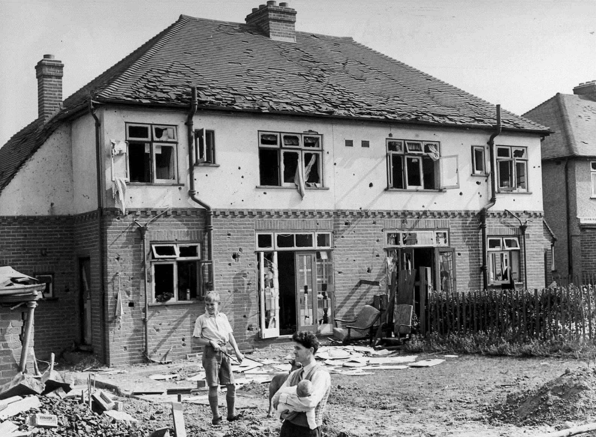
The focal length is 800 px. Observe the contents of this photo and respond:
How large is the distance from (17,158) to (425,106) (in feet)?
38.9

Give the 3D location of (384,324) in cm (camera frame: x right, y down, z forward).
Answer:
(218, 267, 2014)

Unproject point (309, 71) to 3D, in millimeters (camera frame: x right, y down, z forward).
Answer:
(345, -4367, 23656)

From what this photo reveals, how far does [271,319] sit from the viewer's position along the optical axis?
20.5 metres

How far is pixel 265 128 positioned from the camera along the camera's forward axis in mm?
20656

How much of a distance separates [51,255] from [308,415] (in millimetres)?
14813

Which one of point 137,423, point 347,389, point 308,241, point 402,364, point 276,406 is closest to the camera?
point 276,406

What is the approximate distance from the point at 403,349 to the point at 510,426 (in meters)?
8.70

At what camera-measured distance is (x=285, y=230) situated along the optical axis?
68.2 feet

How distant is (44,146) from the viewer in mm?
20734

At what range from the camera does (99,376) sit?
16.7 m

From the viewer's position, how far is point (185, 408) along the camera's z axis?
12.5 meters

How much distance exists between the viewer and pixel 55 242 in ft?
67.3

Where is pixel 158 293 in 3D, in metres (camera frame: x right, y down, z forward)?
(-3.34, 1.79, 19.06)

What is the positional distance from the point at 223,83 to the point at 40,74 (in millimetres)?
6175

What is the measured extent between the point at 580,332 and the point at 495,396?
545 cm

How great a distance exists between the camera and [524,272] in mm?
24500

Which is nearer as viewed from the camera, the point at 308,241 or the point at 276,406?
the point at 276,406

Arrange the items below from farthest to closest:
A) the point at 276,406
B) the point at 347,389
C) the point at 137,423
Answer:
the point at 347,389
the point at 137,423
the point at 276,406

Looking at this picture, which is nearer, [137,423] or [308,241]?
[137,423]

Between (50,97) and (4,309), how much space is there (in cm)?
1217

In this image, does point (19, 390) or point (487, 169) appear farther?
point (487, 169)

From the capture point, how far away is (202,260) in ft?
63.5
